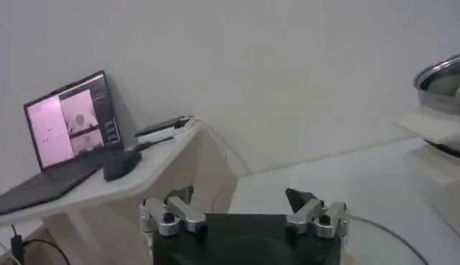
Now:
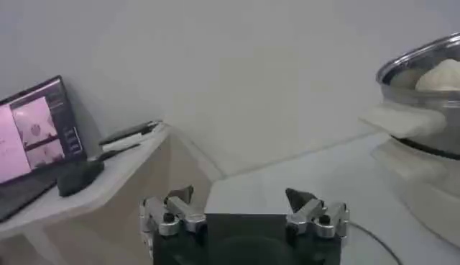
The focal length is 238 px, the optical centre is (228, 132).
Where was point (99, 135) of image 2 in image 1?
[135, 127]
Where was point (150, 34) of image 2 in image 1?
[187, 34]
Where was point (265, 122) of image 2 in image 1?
[293, 122]
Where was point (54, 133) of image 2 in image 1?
[95, 123]
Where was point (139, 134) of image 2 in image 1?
[173, 128]
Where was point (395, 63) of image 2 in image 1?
[435, 68]
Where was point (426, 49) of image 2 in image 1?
out of view
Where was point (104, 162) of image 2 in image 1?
[141, 152]
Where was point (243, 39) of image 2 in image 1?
[276, 40]
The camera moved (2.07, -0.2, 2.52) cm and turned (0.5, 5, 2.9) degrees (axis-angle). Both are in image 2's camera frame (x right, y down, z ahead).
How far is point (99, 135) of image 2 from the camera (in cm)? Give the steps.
Same point in image 1: (135, 127)
Lens distortion: small
With the camera's turn undone = (135, 127) rotated by (-0.5, -5, -2.9) degrees = (110, 134)
Shift in x = 110 - 99 = 11 px
Pixels from centre = 110 - 228 = -118 px
Depth = (focal length * move right - pixels from centre * move ahead) / shift = (238 * 2.07 - (-118) * 2.52) / 11 = (492.66 - (-297.36)) / 11 = 790.02 / 11 = 71.8 cm
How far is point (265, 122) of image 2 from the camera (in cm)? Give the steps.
Same point in image 1: (293, 122)
Lens distortion: small
With the camera's turn undone = (293, 122) rotated by (-0.5, -5, -2.9) degrees = (271, 122)
Shift in x = 271 - 265 = 6 px, too small to triangulate
Depth by eye: about 65.2 cm
